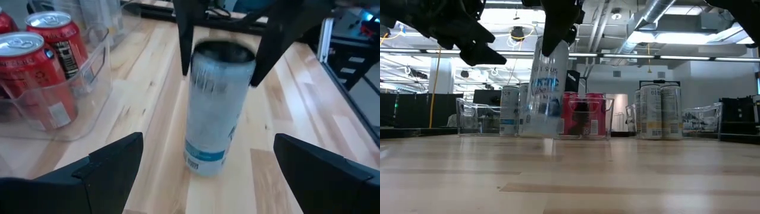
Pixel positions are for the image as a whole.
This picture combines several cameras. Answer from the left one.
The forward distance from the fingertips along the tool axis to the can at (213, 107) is 0.07 m.
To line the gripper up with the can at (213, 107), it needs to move 0.01 m right.
